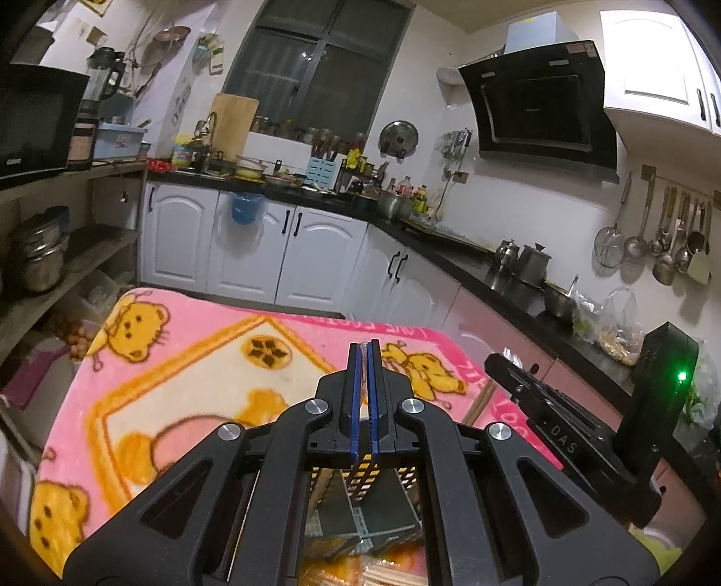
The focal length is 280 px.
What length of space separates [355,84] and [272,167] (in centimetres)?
91.3

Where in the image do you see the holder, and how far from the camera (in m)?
[361, 478], 0.215 m

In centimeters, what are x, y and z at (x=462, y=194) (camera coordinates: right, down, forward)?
(65.8, -59.8, 164.1)

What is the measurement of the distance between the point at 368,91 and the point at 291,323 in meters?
1.972

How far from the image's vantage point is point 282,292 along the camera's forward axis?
5.084ft

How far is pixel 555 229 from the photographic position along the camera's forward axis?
3.308ft

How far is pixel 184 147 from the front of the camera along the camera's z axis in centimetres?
129.3

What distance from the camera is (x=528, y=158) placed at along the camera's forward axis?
108.8cm

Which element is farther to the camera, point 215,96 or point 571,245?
point 215,96

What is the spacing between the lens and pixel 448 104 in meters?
1.833

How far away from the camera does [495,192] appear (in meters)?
1.382

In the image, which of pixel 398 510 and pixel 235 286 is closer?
pixel 398 510

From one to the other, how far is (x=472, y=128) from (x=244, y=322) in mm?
1887

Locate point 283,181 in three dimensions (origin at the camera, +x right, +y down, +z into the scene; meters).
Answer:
(-0.451, -0.621, 1.508)

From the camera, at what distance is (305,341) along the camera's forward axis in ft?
1.715

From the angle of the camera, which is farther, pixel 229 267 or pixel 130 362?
pixel 229 267

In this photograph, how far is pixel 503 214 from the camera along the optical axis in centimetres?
131.3

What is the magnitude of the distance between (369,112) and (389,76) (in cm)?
35.0
